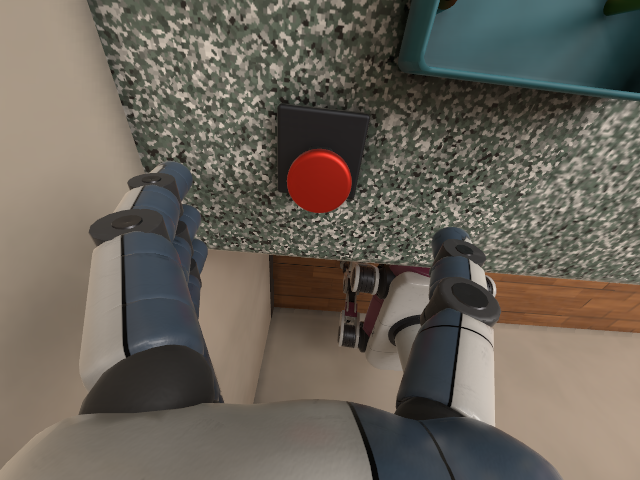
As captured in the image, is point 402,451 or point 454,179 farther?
point 454,179

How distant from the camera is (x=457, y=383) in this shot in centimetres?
6.0

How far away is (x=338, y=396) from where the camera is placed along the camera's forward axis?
3.954 feet

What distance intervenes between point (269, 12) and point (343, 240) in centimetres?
24.2

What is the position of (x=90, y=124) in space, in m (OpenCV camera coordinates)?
(-0.198, -0.099, 0.203)

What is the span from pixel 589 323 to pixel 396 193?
2.401 metres

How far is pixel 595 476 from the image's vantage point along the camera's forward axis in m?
1.048

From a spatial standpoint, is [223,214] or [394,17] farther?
[223,214]

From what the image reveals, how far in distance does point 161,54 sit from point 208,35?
0.156 feet

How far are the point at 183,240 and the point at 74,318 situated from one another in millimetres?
193

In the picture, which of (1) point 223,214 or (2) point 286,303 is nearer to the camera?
(1) point 223,214

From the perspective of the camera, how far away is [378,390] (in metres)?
1.248

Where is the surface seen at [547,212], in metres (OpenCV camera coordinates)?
(0.289, -0.035, 0.300)

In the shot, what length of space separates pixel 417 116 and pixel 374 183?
0.079m

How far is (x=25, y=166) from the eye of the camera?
16.0 centimetres

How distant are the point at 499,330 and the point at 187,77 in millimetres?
2125

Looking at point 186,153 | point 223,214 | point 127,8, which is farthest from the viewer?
point 223,214

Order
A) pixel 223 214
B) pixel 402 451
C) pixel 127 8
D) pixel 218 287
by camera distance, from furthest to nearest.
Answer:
pixel 218 287, pixel 223 214, pixel 127 8, pixel 402 451

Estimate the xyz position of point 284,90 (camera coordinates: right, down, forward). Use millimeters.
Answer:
(-34, -143, 226)

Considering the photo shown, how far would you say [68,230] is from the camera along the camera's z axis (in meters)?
0.193

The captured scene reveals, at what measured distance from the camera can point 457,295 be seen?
86 millimetres

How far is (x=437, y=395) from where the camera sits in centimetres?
5.9

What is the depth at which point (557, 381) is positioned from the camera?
1.386 m
